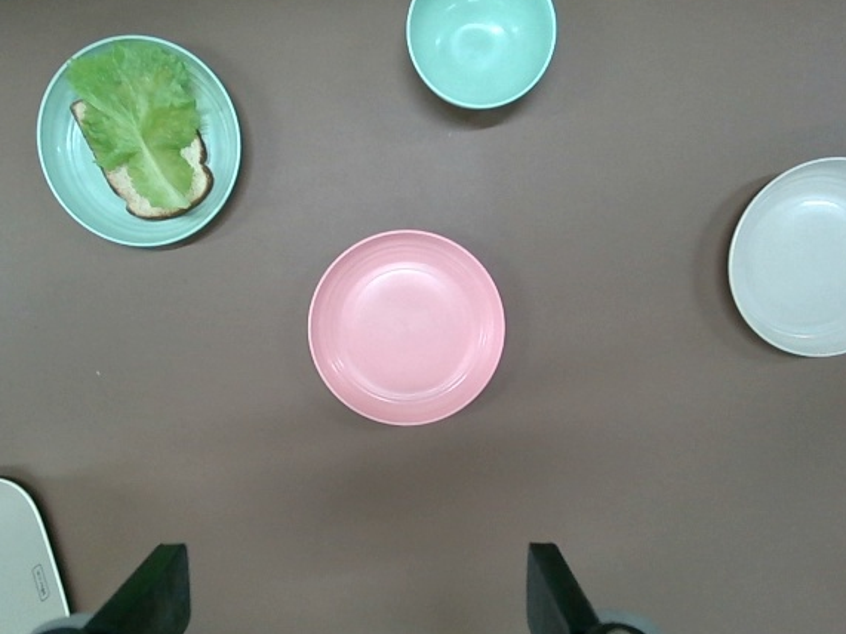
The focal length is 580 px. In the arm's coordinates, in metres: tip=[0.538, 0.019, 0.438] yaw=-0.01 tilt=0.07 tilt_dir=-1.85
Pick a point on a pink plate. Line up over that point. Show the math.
Pink plate: pixel (408, 326)
Going straight down, the gripper lands at: (394, 333)
Offset right in the image ≈ 0.014 m
Offset up in the image ≈ 0.007 m
Image right, in the arm's axes = (cos(yaw), sin(yaw)) = (cos(-0.01), sin(-0.01)) = (1.000, -0.010)
Image up, in the arm's axes = (-sin(yaw), cos(yaw)) = (0.010, 1.000)
Move = offset right * image right + offset up * image up = 0.014 * (1.000, -0.010) + 0.007 * (0.010, 1.000) = (0.014, 0.007) m
New position = tip + move = (0.538, 0.019) + (0.014, 0.007) = (0.552, 0.026) m
Distance to move = sqrt(0.014^2 + 0.007^2) = 0.016 m
Lined up already (within 0.02 m)? 0.016 < 0.02, so yes
